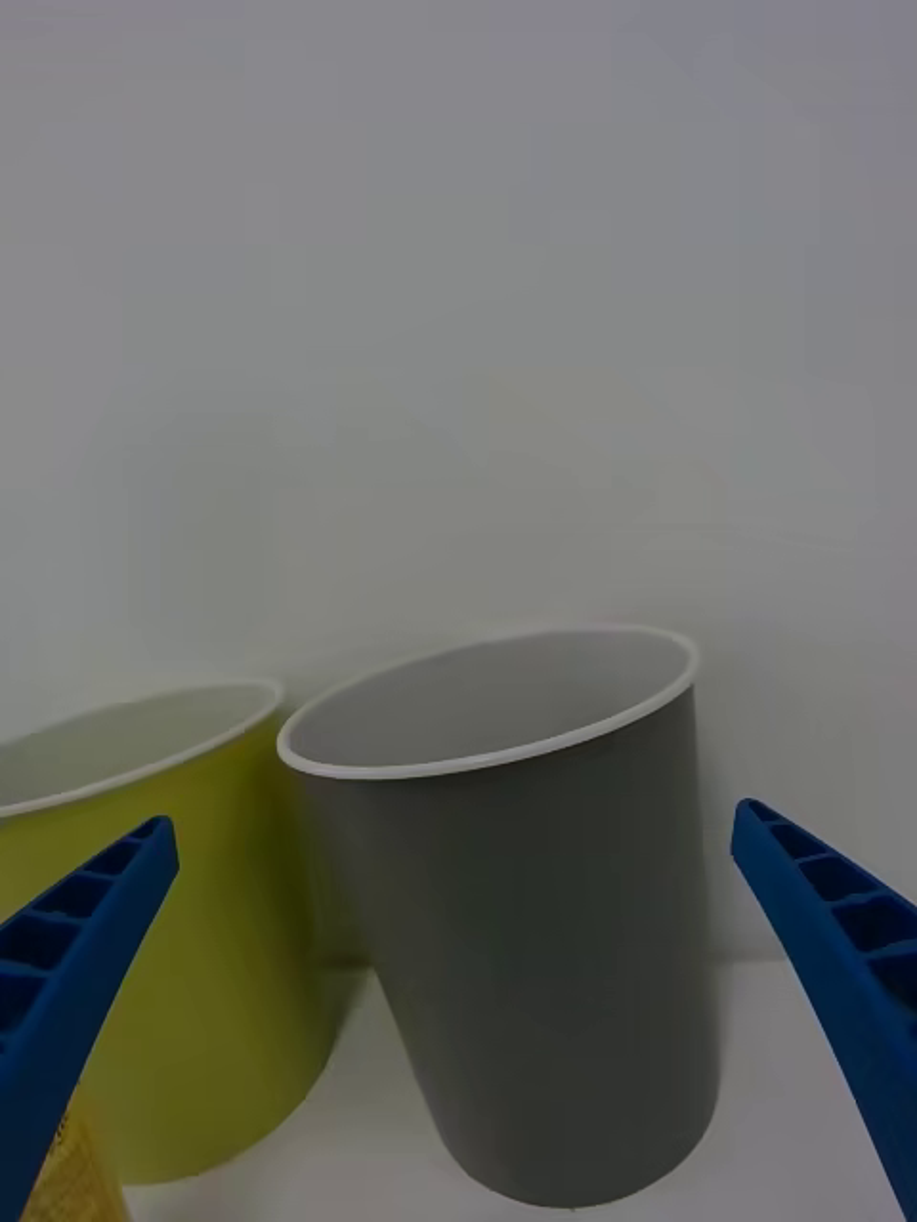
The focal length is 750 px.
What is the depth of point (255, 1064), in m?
0.41
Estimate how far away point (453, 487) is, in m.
0.46
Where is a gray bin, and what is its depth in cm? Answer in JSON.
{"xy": [554, 953], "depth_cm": 31.0}
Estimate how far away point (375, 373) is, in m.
0.46
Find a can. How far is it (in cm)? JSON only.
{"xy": [88, 1169], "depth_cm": 25.9}
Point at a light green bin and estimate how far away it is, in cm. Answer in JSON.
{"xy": [230, 953], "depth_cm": 39.7}
